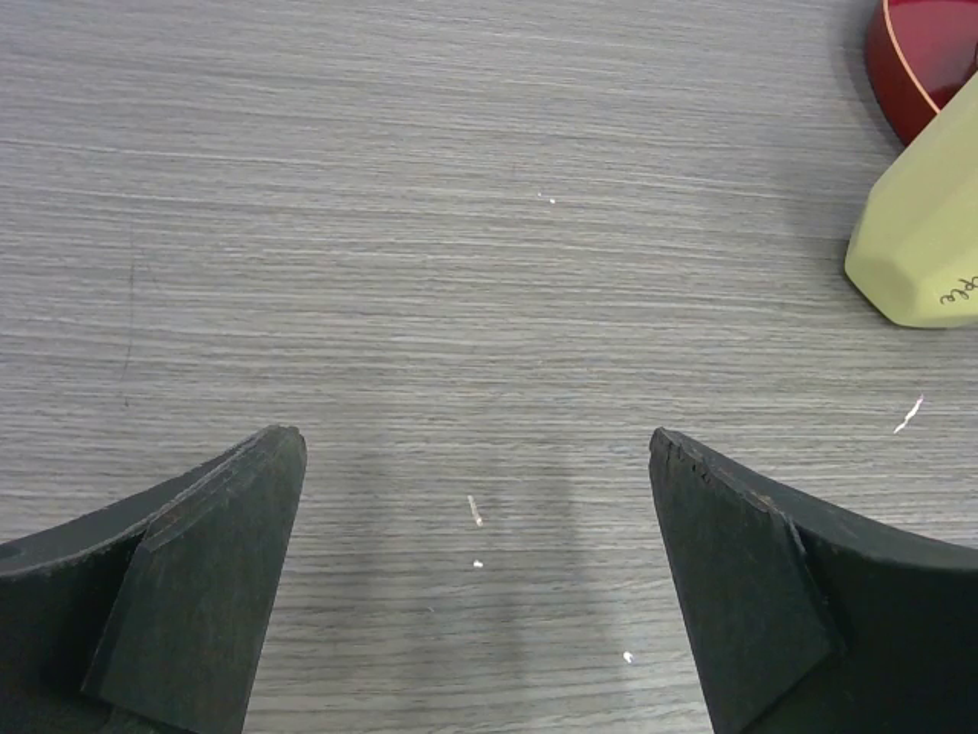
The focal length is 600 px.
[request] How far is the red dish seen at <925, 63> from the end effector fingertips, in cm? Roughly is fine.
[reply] roughly 38 cm
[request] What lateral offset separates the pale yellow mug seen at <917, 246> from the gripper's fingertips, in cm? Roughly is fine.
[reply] 17 cm to the right, roughly.
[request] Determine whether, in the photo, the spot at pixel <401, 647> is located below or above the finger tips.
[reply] In the photo, the spot at pixel <401, 647> is below the finger tips.
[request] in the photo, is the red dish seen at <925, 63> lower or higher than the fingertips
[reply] In the photo, the red dish seen at <925, 63> appears higher than the fingertips.
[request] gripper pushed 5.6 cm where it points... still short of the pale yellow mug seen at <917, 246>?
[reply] Yes.
